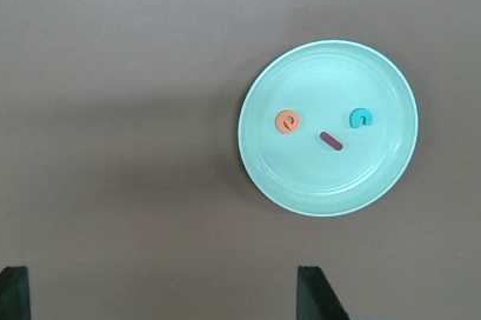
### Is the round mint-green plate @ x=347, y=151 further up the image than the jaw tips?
yes

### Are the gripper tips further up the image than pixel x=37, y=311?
yes

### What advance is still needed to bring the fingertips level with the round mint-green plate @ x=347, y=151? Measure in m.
0.353 meters

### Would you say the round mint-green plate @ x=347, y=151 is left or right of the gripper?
right

